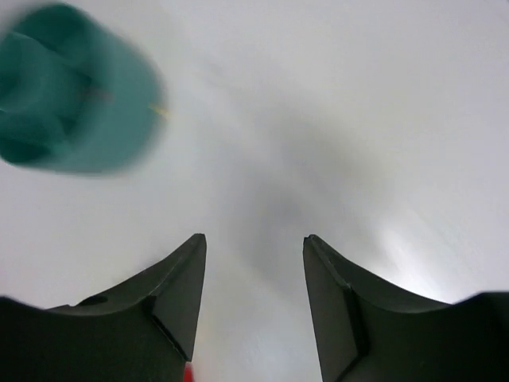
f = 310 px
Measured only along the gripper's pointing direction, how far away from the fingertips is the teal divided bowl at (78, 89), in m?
0.149 m or so.
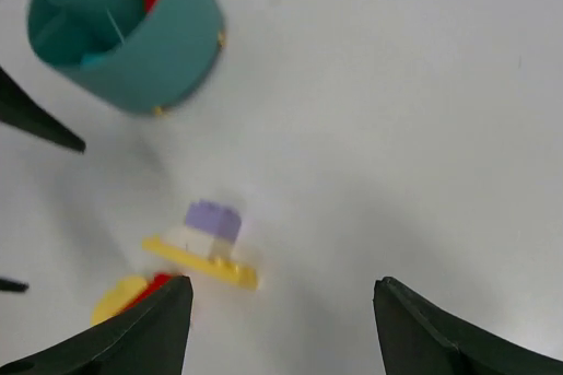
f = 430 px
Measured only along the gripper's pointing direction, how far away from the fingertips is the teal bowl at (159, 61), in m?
0.242 m or so.
